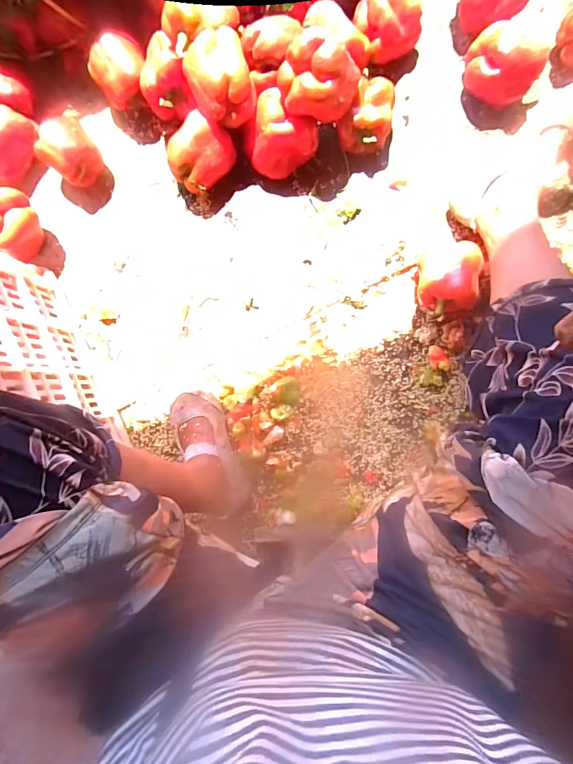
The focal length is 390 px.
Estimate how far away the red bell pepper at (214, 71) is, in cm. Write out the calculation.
Endpoints: (204, 30), (235, 129)
Physical span: about 15.3 cm
Span in the image = sqrt((235 - 204)^2 + (129 - 30)^2) = 104 px
Distance = focal length * physical span / span in the image = 390 * 15.3 / 104 = 57.4 cm
